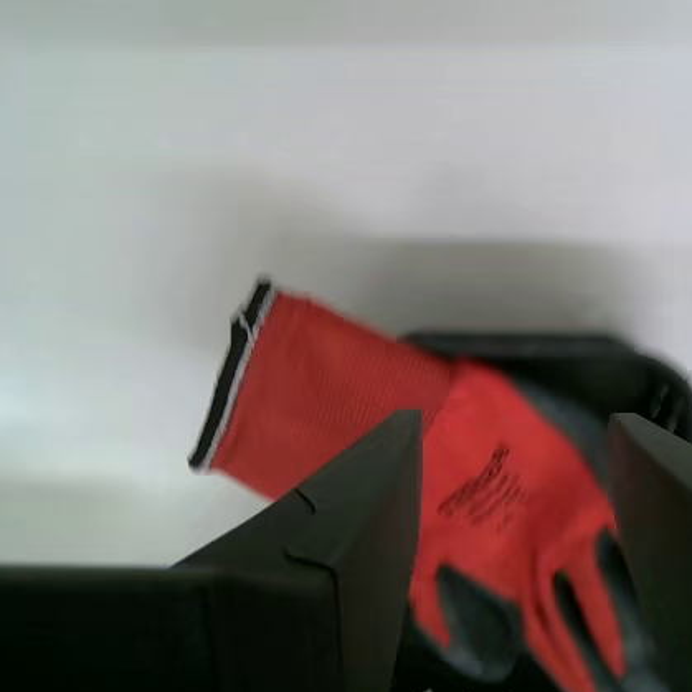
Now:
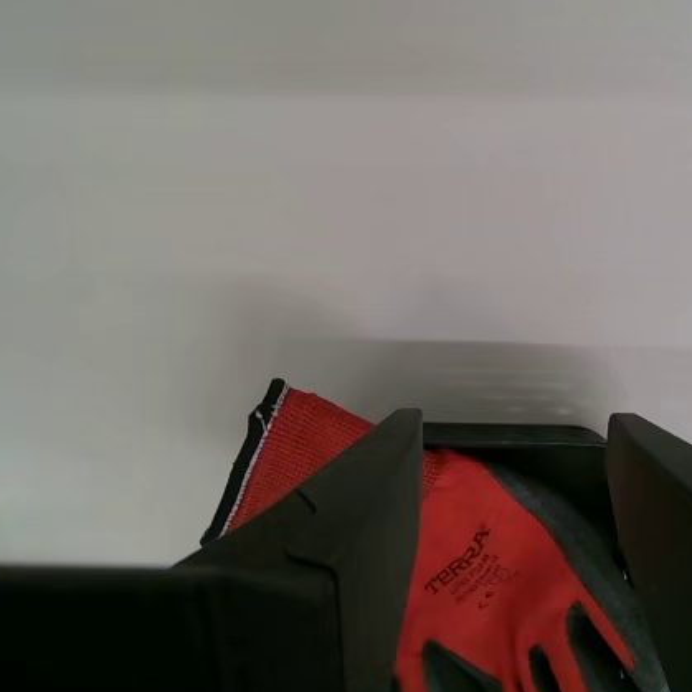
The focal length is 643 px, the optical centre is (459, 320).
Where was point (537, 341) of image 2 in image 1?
[564, 238]
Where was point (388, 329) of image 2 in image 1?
[395, 226]
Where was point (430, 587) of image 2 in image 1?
[443, 509]
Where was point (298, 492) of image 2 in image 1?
on the gripper
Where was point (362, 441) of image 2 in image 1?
on the gripper
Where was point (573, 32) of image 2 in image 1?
out of view
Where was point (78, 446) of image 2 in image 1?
[65, 359]
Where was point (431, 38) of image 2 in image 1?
out of view
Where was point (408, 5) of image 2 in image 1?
out of view
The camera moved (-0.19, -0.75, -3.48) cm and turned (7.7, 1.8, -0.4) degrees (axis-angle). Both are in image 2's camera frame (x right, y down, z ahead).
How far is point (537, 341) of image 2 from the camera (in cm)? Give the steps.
Match in image 1: (564, 238)
Lens distortion: small
Corrected for the turn = (564, 238) rotated by (-7.7, -1.8, 0.4) degrees = (543, 326)
Parallax in y = 326 - 341 = -15 px
Pixels from centre = 326 - 320 = 6 px
Depth = (focal length · move down - pixels from centre · move ahead) / parallax = (643 · (-0.75) - 6 · (-3.48)) / (-15) = (-482.25 - (-20.88)) / (-15) = -461.37 / (-15) = 30.8 cm
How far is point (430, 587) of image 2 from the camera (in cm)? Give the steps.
Match in image 1: (443, 509)
Lens distortion: small
Corrected for the turn = (443, 509) rotated by (-7.7, -1.8, 0.4) degrees = (420, 607)
Parallax in y = 607 - 587 = 20 px
Pixels from centre = 607 - 320 = 287 px
Depth = (focal length · move down - pixels from centre · move ahead) / parallax = (643 · (-0.75) - 287 · (-3.48)) / 20 = (-482.25 - (-998.76)) / 20 = 516.51 / 20 = 25.8 cm
